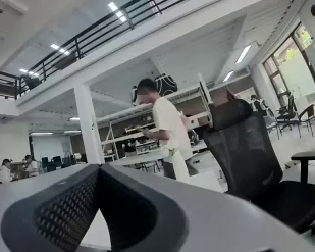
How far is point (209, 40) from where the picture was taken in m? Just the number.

3.1

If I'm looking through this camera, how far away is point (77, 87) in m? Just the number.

2.6

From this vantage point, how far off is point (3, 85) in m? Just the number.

2.8

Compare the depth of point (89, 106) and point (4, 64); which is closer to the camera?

point (89, 106)

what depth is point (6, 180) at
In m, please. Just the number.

2.6

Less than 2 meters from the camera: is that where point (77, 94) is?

no

